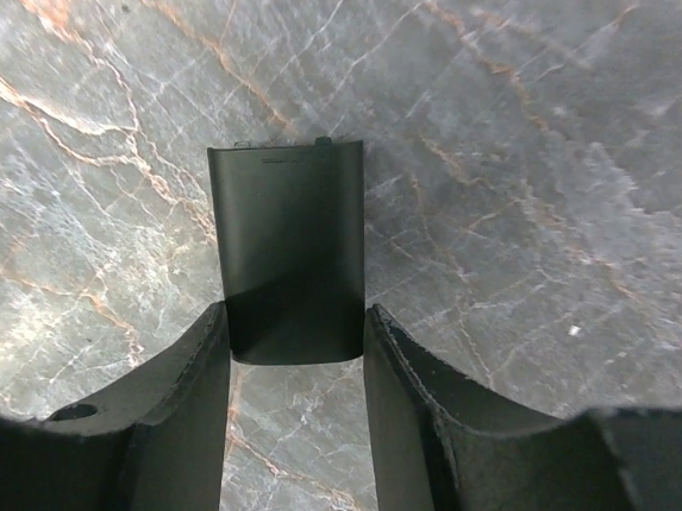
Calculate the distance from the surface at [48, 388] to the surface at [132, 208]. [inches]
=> 3.0
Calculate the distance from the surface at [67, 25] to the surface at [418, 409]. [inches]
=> 5.0
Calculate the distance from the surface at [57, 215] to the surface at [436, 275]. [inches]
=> 4.6
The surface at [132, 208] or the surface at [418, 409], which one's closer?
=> surface at [418, 409]
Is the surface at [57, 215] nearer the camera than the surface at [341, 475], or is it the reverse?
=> surface at [57, 215]
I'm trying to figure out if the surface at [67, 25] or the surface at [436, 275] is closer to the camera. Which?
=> surface at [67, 25]
